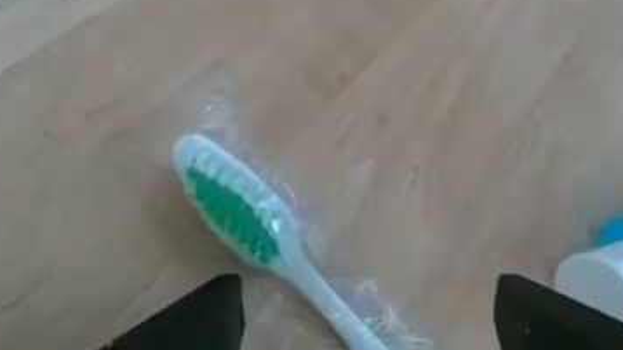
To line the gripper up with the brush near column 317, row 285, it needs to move 0.9 cm to the left.
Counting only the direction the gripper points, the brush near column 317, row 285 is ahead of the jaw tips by 0.8 cm.
